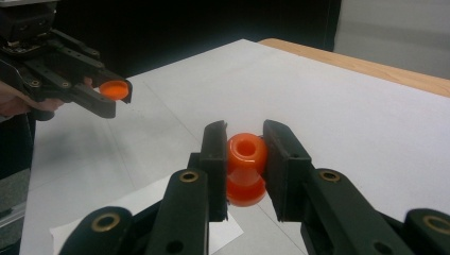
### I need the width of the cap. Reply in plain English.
Something like 2.9 cm.

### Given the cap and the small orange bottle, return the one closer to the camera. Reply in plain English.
I'd say the small orange bottle.

